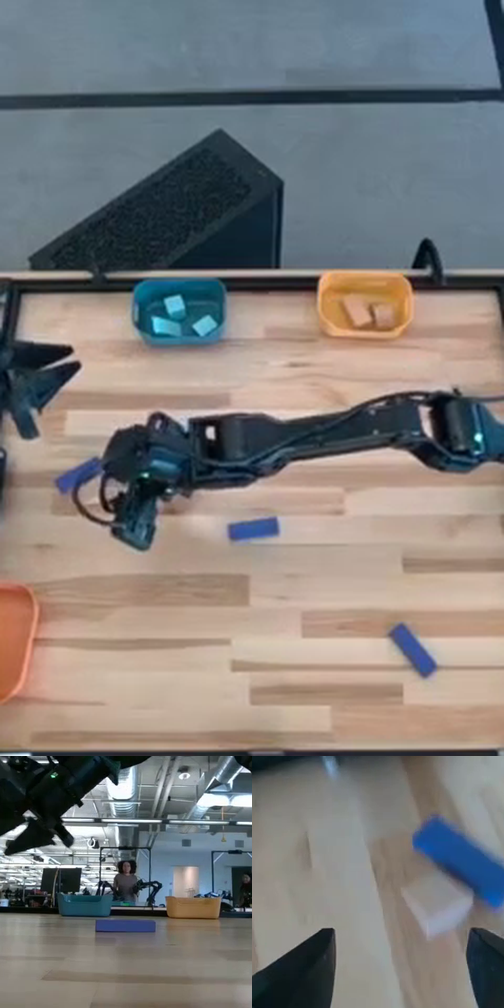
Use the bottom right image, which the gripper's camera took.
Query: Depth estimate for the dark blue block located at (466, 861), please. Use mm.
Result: The depth is 239 millimetres.
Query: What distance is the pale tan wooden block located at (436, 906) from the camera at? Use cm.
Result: That's 23.3 centimetres.
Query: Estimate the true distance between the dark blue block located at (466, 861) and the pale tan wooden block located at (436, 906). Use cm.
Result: I'd say 3.9 centimetres.
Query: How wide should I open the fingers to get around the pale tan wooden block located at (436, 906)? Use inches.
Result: My estimate is 1.6 inches.
